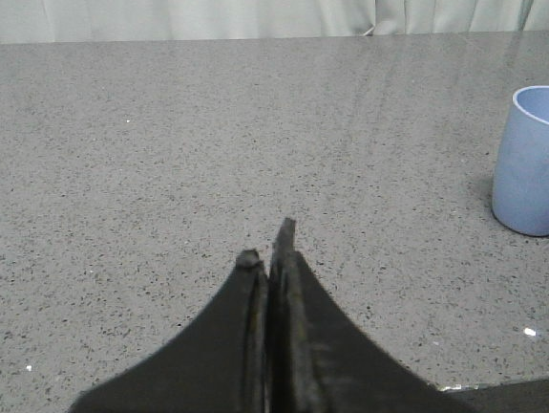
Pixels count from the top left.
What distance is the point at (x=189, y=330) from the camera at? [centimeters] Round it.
The depth of the point at (x=189, y=330) is 8 centimeters.
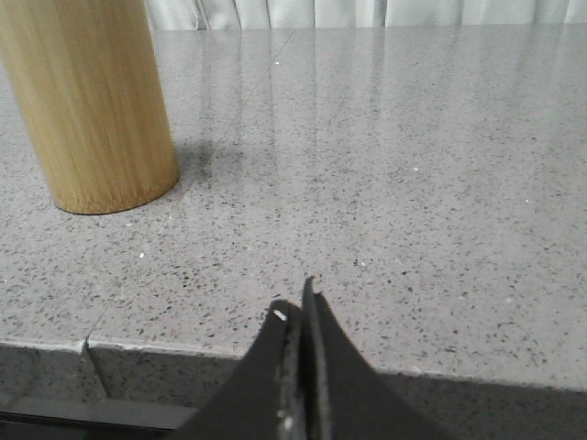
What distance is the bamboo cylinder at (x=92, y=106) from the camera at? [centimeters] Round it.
The depth of the bamboo cylinder at (x=92, y=106) is 24 centimeters.
